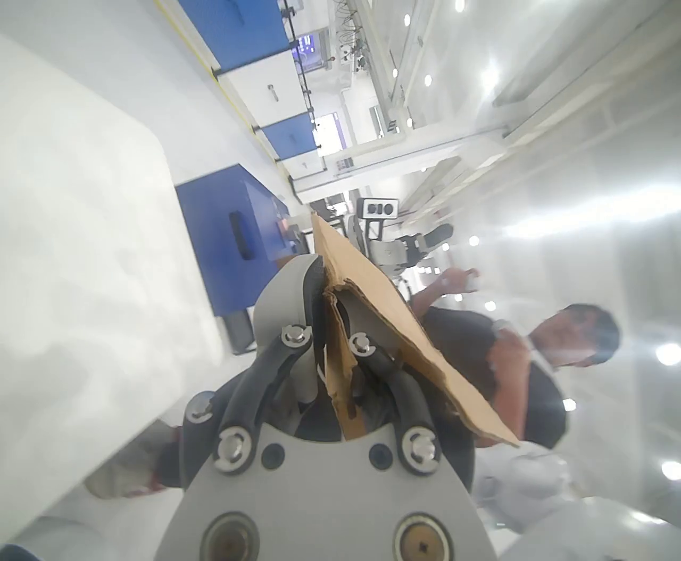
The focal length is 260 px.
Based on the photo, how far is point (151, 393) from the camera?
15.97 inches

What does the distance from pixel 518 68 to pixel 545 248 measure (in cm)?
345.5

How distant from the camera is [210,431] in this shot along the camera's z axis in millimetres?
68

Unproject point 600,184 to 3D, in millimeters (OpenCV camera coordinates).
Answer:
(4702, -1689, 4073)

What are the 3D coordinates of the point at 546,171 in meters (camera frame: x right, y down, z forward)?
(4.430, -2.238, 4.969)

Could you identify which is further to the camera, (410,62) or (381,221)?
(410,62)

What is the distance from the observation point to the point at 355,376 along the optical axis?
3.69 inches

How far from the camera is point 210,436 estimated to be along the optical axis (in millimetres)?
67

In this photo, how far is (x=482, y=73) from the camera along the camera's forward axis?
459.5 centimetres

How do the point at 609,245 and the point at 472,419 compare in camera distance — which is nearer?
the point at 472,419

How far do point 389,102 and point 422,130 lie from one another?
104.9 cm

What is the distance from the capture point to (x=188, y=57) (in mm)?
2556

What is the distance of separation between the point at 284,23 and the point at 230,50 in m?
0.73

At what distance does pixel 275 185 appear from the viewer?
508.4cm

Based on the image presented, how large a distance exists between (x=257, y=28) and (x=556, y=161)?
572.2 cm

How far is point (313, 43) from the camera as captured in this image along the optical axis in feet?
17.63

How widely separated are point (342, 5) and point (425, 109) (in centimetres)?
288.0

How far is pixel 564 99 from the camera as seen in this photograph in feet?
13.16

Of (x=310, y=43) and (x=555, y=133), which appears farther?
(x=310, y=43)

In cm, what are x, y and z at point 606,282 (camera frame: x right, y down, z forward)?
(486.6, 2.8, 416.9)

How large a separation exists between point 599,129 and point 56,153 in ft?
21.95

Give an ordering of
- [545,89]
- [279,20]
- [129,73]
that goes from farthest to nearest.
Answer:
[545,89]
[279,20]
[129,73]

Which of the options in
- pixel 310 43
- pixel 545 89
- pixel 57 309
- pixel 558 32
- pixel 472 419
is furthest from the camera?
pixel 310 43
